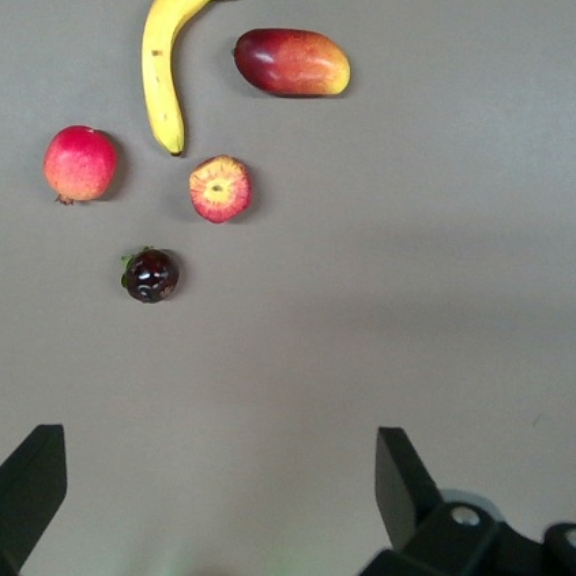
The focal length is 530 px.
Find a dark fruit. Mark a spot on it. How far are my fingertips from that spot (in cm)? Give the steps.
Where the fingertips would meet: at (220, 454), depth ≈ 16.4 cm
Dark fruit: at (150, 275), depth ≈ 57.8 cm
Ahead = object depth - fingertip depth = 57.8 - 16.4 = 41.4 cm
Right of the fingertips ≈ -10.2 cm
Down from the fingertips ≈ -4.0 cm
Straight-line distance = √(ahead² + right² + down²) = √(41.4² + (-10.2)² + (-4.0)²) = 42.8 cm
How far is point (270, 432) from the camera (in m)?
0.66
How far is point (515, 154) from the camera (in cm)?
59.0
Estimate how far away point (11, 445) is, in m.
0.67
